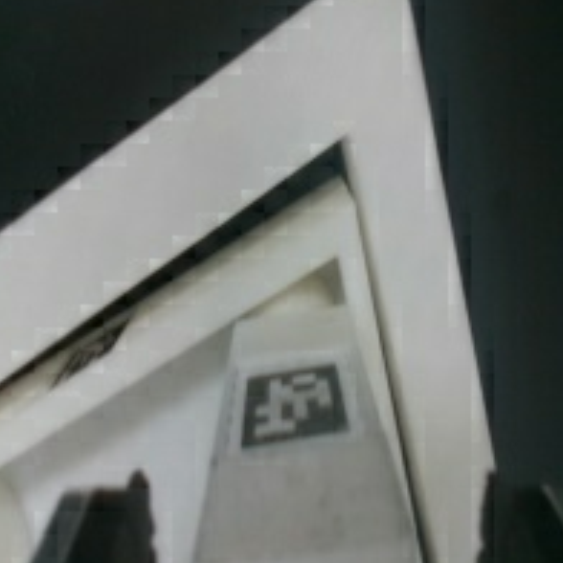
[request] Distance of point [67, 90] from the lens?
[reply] Approximately 14.3 cm
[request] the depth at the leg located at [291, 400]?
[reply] Approximately 9.5 cm
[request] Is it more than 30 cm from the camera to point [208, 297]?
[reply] No
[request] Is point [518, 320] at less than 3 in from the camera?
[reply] No
